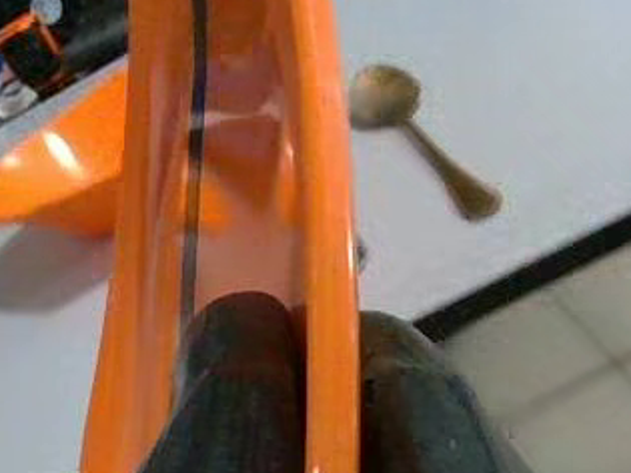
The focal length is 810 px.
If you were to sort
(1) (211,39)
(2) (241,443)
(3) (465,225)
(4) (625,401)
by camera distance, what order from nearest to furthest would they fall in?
1. (2) (241,443)
2. (1) (211,39)
3. (3) (465,225)
4. (4) (625,401)

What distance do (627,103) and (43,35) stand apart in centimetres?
79.6

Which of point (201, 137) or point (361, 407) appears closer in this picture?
point (361, 407)

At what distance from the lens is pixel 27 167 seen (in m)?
0.55

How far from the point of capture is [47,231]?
0.54 m

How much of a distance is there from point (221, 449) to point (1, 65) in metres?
1.08

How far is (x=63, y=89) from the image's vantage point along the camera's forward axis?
0.94 meters

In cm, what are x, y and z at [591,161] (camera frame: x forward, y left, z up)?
(31.6, -10.4, 2.8)

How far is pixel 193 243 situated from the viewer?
16.1 cm

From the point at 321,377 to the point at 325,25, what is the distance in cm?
3.4

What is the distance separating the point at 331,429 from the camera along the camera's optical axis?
6.4 centimetres

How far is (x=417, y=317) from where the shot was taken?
0.956 ft

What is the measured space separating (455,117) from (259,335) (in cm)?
33.0

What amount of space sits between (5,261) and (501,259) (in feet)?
1.17

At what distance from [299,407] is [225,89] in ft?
0.28

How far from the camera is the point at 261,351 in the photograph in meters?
0.07

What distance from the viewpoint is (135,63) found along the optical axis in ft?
0.65

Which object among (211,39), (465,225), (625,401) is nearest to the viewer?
(211,39)

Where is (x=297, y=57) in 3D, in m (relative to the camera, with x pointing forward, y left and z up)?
(0.077, 0.002, 0.017)

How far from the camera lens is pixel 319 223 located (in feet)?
0.24

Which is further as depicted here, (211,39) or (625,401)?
(625,401)

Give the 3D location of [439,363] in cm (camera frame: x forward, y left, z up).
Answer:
(7.5, -1.1, -1.2)
